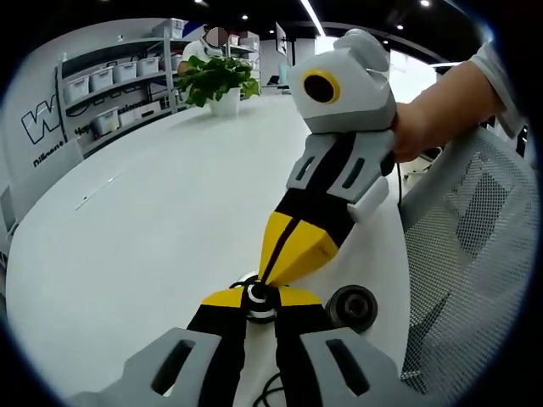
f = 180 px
camera to the surface at (401,231) distance pls
Tell me briefly.
=> About 18.5 cm.
I want to know how far the surface at (327,97) is from the camera. Answer in a sentence.
=> The depth is 10.2 cm.
What's the z-distance of the small metal wheel at (259,303) from the camera? Answer in a sentence.
=> I'd estimate 11.5 cm.
